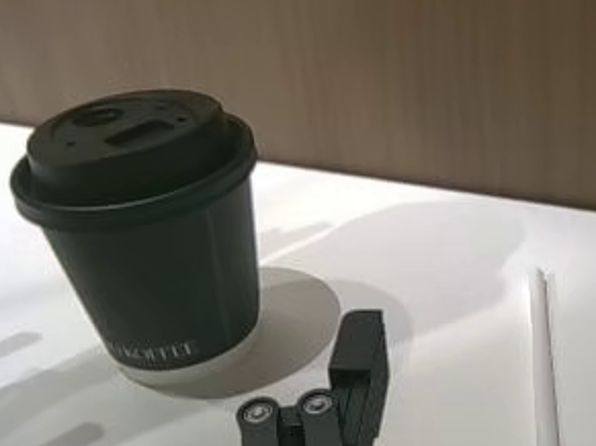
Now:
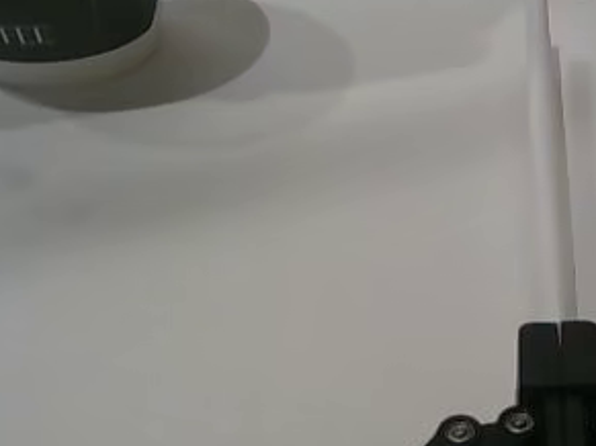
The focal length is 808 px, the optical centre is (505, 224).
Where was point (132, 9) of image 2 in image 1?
[246, 316]
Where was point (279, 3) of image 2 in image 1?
[336, 275]
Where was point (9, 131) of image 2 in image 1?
[172, 424]
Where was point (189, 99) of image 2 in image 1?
[294, 370]
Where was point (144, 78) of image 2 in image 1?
[256, 360]
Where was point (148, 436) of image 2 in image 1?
out of view
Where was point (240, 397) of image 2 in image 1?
out of view
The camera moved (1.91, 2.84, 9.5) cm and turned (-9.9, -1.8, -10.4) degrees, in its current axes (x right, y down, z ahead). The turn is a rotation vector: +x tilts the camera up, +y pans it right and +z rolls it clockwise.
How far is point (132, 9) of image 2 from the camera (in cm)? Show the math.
Match in image 1: (246, 316)
Lens distortion: small
Without the rotation = (246, 316) rotated by (9.9, 1.8, 10.4) degrees = (274, 131)
Shift in x = 274 - 132 = 142 px
Pixels from centre = 274 - 505 = -231 px
Depth = (focal length * move right - pixels from centre * move ahead) / shift = (808 * 1.91 - (-231) * 9.5) / 142 = (1543.28 - (-2194.5)) / 142 = 3737.78 / 142 = 26.3 cm
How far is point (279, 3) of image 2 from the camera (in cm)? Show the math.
Match in image 1: (336, 275)
Lens distortion: small
Without the rotation = (336, 275) rotated by (9.9, 1.8, 10.4) degrees = (367, 107)
Shift in y = 107 - 3 = 104 px
Pixels from centre = 107 - 224 = -117 px
Depth = (focal length * move down - pixels from centre * move ahead) / shift = (808 * 2.84 - (-117) * 9.5) / 104 = (2294.72 - (-1111.5)) / 104 = 3406.22 / 104 = 32.8 cm
